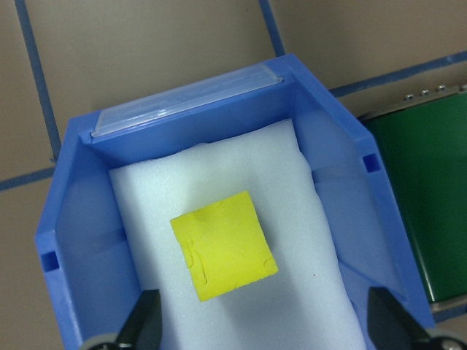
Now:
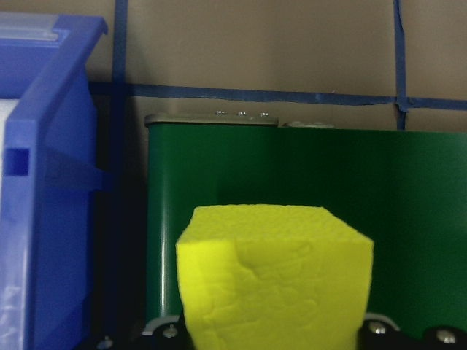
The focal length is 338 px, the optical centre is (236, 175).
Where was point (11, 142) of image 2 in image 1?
[364, 152]
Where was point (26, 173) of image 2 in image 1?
[379, 168]
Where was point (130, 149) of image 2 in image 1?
hidden
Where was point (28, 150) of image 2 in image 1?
[373, 154]
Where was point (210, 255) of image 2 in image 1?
out of view
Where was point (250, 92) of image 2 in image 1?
[395, 73]
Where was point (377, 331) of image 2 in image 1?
on the gripper
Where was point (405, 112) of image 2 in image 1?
out of view
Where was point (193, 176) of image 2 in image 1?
[414, 148]
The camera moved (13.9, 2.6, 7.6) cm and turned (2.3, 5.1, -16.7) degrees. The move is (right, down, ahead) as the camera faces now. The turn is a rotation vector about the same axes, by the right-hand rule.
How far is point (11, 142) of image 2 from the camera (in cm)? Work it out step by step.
Match in image 1: (364, 152)
Lens distortion: small
Without the rotation = (364, 152) rotated by (-2.3, -5.1, 16.7) degrees = (330, 198)
Shift in x = 330 - 11 = 319 px
Pixels from centre = 330 - 236 = 94 px
Depth = (focal length * move right - pixels from centre * move ahead) / shift = (338 * 13.9 - 94 * 7.6) / 319 = (4698.2 - 714.4) / 319 = 3983.8 / 319 = 12.5 cm
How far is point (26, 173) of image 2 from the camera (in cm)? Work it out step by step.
Match in image 1: (379, 168)
Lens distortion: small
Without the rotation = (379, 168) rotated by (-2.3, -5.1, 16.7) degrees = (340, 217)
Shift in x = 340 - 26 = 314 px
Pixels from centre = 340 - 236 = 104 px
Depth = (focal length * move right - pixels from centre * move ahead) / shift = (338 * 13.9 - 104 * 7.6) / 314 = (4698.2 - 790.4) / 314 = 3907.8 / 314 = 12.4 cm
